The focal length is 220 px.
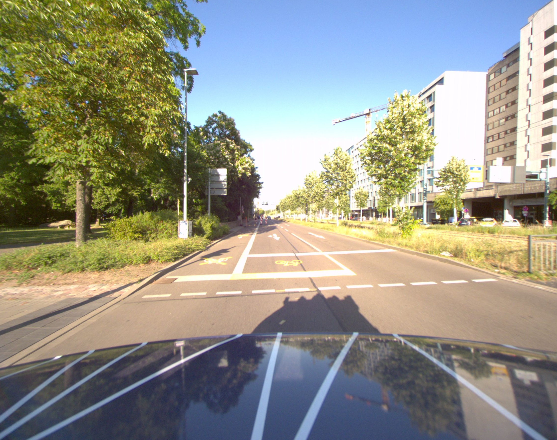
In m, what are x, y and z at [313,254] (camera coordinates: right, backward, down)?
(1.51, -9.59, 1.46)

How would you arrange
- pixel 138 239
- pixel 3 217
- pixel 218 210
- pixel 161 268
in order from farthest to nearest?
pixel 3 217, pixel 218 210, pixel 138 239, pixel 161 268

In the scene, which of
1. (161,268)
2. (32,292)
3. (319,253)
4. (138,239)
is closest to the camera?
(32,292)

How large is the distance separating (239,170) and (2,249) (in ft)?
53.5

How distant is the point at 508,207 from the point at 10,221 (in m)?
78.8

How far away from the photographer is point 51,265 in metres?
6.15

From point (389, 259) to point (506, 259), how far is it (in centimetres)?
310

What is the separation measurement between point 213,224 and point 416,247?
37.1ft

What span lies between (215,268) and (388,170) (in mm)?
9270

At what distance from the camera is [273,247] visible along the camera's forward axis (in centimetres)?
1171

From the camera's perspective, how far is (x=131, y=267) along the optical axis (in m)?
6.42

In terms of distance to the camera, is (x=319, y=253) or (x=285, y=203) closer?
(x=319, y=253)

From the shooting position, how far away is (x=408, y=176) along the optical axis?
413 inches

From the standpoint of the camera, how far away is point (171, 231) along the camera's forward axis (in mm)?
11188

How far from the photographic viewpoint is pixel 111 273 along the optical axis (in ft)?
19.8

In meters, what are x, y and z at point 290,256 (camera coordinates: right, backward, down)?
(0.51, -9.27, 1.49)

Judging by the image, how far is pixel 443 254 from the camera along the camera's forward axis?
754 centimetres

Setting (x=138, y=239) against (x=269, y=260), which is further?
(x=138, y=239)

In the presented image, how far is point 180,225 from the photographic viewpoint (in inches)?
443

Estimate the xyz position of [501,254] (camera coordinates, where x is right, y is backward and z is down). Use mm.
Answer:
(6529, -6529, 994)

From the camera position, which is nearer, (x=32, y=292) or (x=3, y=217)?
(x=32, y=292)

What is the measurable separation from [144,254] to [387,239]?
11189 mm

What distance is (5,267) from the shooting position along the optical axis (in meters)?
5.81
